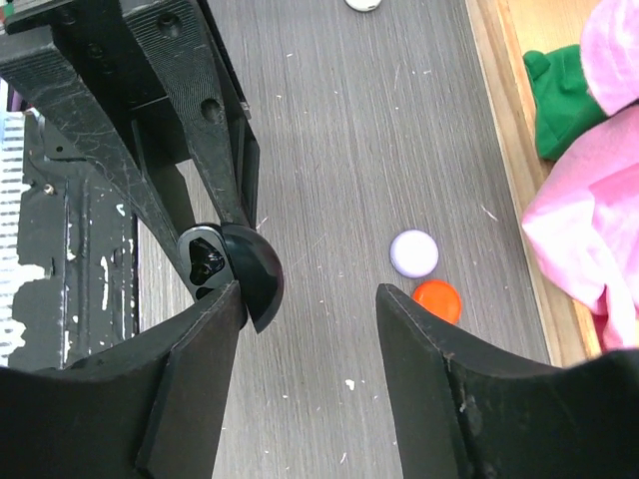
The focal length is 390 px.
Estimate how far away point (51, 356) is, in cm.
34.1
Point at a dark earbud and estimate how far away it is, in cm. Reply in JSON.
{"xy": [218, 254], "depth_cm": 15.9}
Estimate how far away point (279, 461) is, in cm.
34.8
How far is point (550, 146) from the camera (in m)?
0.392
